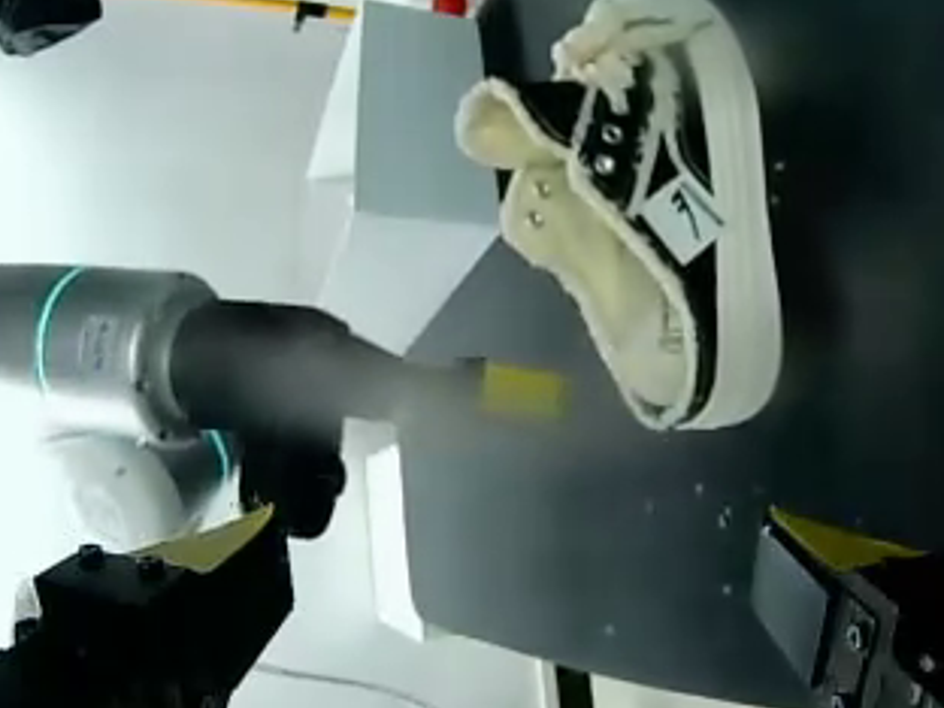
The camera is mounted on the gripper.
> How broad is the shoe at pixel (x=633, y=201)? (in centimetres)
Roughly 12.3 cm
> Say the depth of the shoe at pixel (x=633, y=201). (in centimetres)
Roughly 28.1 cm
